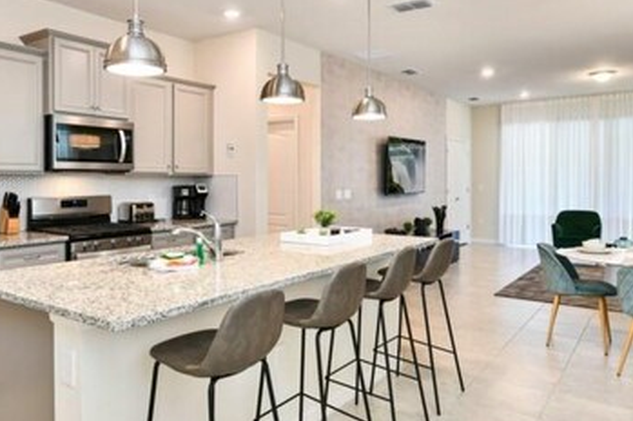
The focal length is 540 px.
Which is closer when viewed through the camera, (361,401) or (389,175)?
(361,401)

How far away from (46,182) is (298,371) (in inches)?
106

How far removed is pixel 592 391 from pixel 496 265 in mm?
4915

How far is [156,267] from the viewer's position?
92.8 inches

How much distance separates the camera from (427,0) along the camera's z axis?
14.9 ft

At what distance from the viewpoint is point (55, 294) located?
1800 mm

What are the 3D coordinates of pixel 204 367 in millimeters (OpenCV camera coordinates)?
(-365, 500, 1704)

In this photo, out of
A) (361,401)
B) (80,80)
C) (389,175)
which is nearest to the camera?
(361,401)

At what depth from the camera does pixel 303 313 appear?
2.53 metres

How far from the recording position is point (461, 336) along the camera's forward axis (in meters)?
4.76

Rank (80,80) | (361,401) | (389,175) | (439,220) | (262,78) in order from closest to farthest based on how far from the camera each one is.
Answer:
(361,401) → (80,80) → (262,78) → (389,175) → (439,220)

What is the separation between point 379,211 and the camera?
304 inches

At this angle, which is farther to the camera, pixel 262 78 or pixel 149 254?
pixel 262 78

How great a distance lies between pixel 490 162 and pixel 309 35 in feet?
22.3

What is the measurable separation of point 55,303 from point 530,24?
5132mm

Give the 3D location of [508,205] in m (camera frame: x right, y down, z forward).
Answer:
(3.63, -0.11, 10.85)

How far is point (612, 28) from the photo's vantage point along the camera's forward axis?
5.59 metres

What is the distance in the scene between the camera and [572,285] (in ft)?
14.7

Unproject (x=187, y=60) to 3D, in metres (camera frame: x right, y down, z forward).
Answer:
(-1.37, -1.58, 5.50)

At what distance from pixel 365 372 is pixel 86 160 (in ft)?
8.73

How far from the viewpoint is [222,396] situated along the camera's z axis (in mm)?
2351

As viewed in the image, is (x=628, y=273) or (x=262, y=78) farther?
(x=262, y=78)

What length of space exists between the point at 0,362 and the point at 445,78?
7214 millimetres
